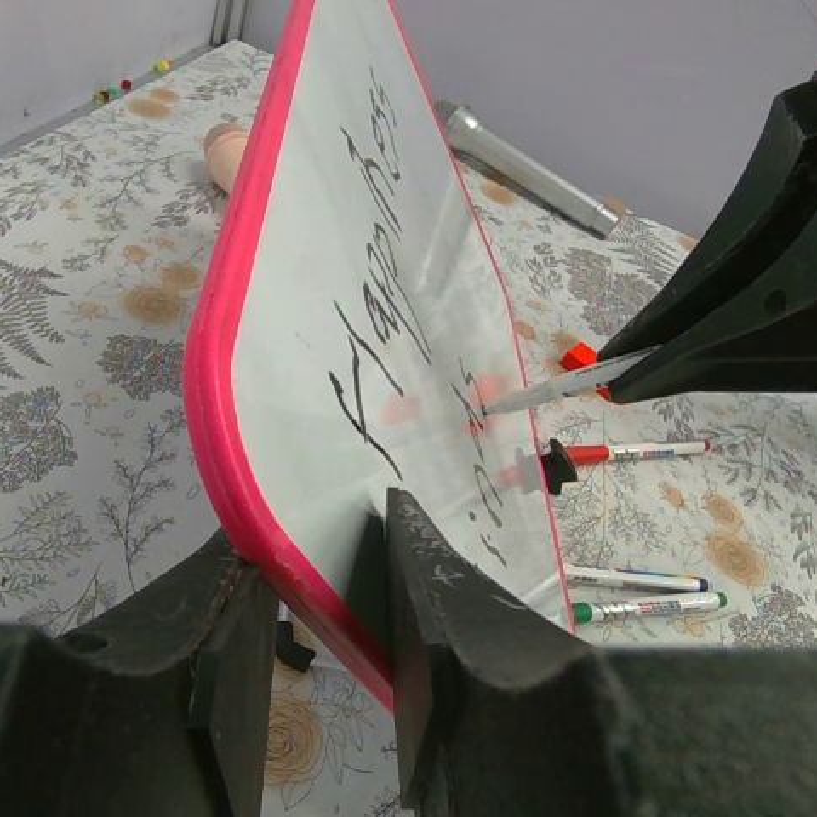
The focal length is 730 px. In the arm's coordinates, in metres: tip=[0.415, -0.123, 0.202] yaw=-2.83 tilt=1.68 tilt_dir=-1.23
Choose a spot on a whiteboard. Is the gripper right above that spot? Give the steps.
Whiteboard: pixel (354, 353)
Spot straight below the gripper: (329, 508)
Gap right in the image ≈ 0.002 m
Gap up in the image ≈ 0.035 m
Image right, in the arm's axes = (cos(yaw), sin(yaw)) = (cos(-2.83), sin(-2.83)) = (-0.952, -0.307)
Image up, in the arm's axes = (-sin(yaw), cos(yaw)) = (0.307, -0.952)
Move = gap right × image right + gap up × image up = 0.002 × (-0.952, -0.307) + 0.035 × (0.307, -0.952) = (0.009, -0.034) m
Target = tip + move = (0.415, -0.123) + (0.009, -0.034) = (0.424, -0.157) m
Distance to move = √(0.009² + (-0.034)²) = 0.035 m
Lined up (within 0.02 m)? 0.035 ≥ 0.02, so no
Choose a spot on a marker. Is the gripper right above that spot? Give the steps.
Marker: pixel (690, 603)
Spot straight below the gripper: (329, 508)
Gap right in the image ≈ 0.259 m
Gap up in the image ≈ 0.134 m, ignoring height (the point only appears below the landing spot because of the viewpoint)
Image right, in the arm's axes = (cos(yaw), sin(yaw)) = (cos(-2.83), sin(-2.83)) = (-0.952, -0.307)
Image up, in the arm's axes = (-sin(yaw), cos(yaw)) = (0.307, -0.952)
Move = gap right × image right + gap up × image up = 0.259 × (-0.952, -0.307) + 0.134 × (0.307, -0.952) = (-0.205, -0.207) m
Target = tip + move = (0.415, -0.123) + (-0.205, -0.207) = (0.210, -0.330) m
Distance to move = √((-0.205)² + (-0.207)²) = 0.291 m
Lined up (within 0.02 m)? 0.291 ≥ 0.02, so no
